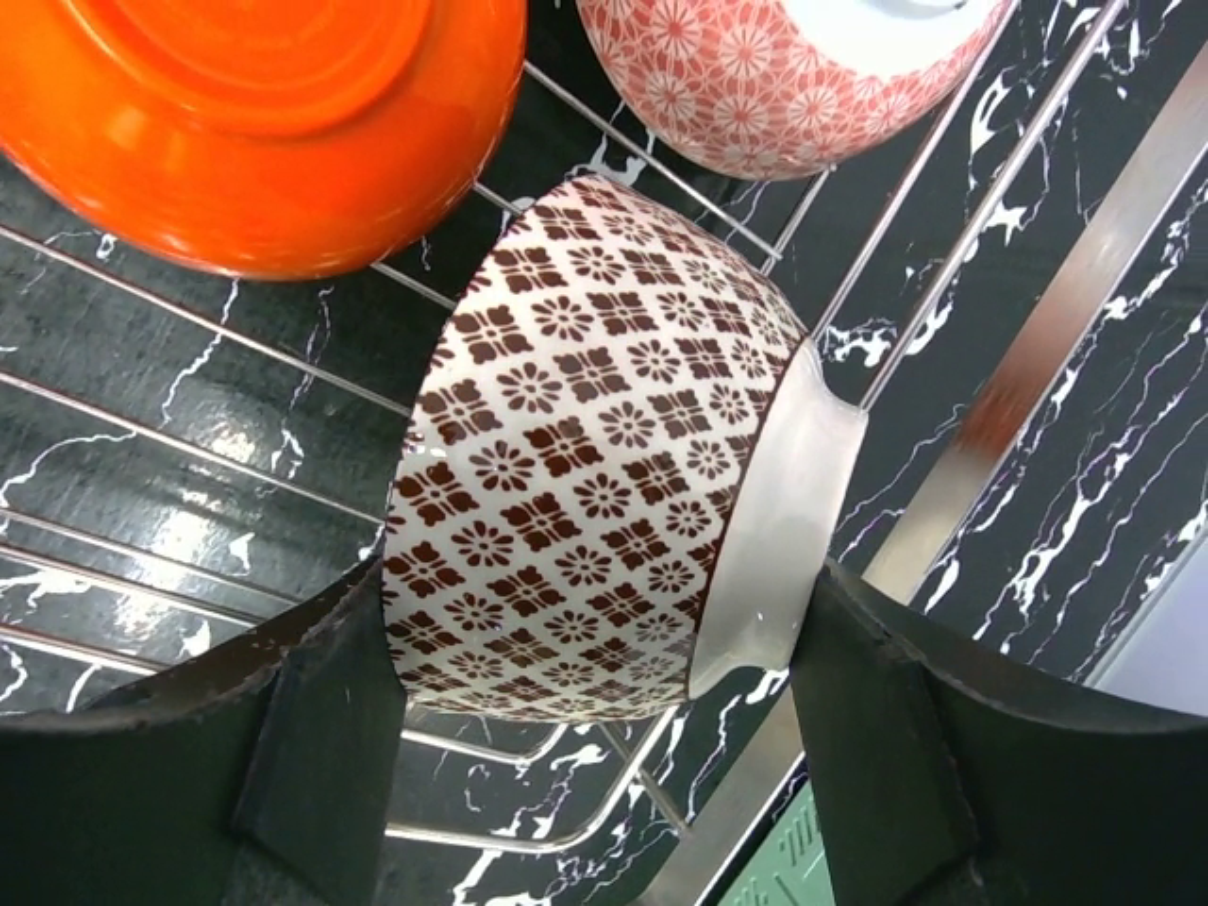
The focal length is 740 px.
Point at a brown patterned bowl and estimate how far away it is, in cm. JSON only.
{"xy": [631, 448], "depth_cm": 10.5}
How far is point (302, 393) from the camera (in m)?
0.208
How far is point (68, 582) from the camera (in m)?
0.203
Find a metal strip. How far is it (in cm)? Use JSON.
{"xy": [1167, 155], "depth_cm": 15.0}
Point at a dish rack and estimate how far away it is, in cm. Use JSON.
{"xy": [148, 570], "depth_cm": 20.9}
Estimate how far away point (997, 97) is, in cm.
25.7
